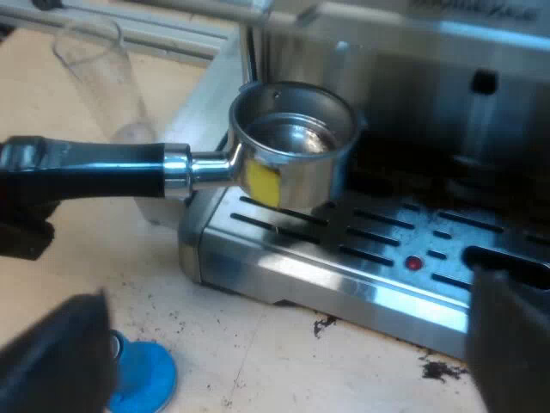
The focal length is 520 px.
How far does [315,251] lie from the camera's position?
34.6 centimetres

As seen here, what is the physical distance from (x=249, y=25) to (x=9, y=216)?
13.5cm

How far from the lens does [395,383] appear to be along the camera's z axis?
35.0cm

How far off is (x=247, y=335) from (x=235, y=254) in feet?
0.21

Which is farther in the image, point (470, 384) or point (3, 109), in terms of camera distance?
point (3, 109)

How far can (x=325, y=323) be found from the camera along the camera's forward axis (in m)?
0.38

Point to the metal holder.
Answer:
(292, 146)

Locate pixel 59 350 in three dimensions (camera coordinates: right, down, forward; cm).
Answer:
(-3.4, 2.1, 8.2)

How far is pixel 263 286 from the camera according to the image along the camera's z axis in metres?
0.36

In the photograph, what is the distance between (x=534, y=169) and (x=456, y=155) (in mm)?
52

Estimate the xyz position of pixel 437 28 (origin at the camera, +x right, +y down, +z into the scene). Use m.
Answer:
(0.054, -0.066, 0.186)

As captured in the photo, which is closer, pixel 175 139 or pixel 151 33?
pixel 175 139

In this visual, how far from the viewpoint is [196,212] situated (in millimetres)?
376

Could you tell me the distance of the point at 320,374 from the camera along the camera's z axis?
35.6 cm

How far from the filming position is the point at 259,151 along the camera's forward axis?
0.23 m

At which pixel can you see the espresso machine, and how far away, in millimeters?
[430, 77], 336 millimeters

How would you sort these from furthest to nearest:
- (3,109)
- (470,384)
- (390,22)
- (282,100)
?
(3,109) > (470,384) > (282,100) > (390,22)

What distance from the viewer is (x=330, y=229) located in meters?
0.36

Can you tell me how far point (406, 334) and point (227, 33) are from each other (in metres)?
0.36
